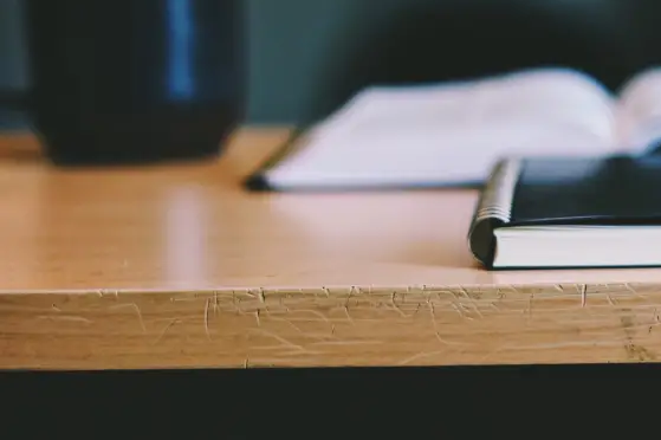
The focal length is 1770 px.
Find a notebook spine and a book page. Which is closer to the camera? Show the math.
Notebook spine: pixel (493, 208), depth ≈ 58.7 cm
Book page: pixel (452, 128), depth ≈ 74.8 cm
Depths: 58.7 < 74.8
Answer: notebook spine
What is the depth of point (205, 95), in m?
0.778
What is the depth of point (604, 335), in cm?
55.4
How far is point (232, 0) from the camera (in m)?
0.794
